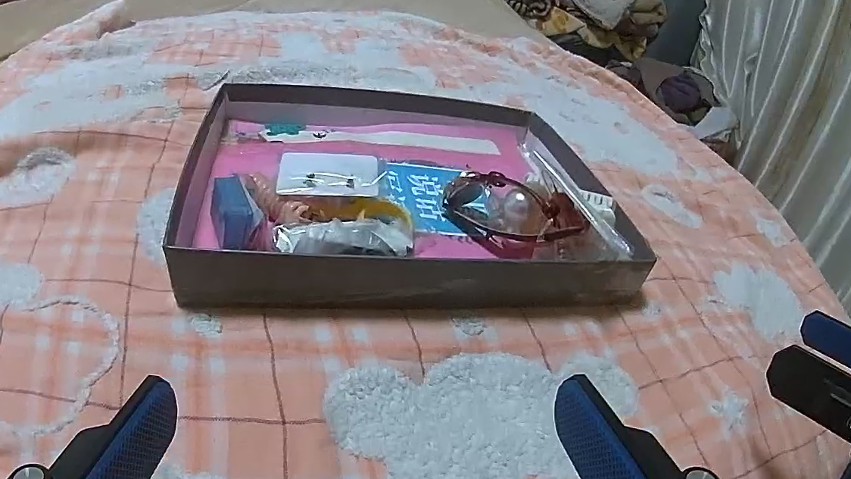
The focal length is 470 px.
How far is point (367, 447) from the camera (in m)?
0.200
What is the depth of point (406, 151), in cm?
39.9
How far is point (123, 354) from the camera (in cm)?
20.9
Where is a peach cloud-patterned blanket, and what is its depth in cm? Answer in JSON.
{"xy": [287, 392], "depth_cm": 21.3}
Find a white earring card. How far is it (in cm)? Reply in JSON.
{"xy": [328, 170], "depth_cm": 30.0}
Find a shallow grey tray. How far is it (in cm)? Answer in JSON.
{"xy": [400, 290], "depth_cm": 25.1}
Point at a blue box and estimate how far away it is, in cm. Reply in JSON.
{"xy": [232, 215], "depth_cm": 25.5}
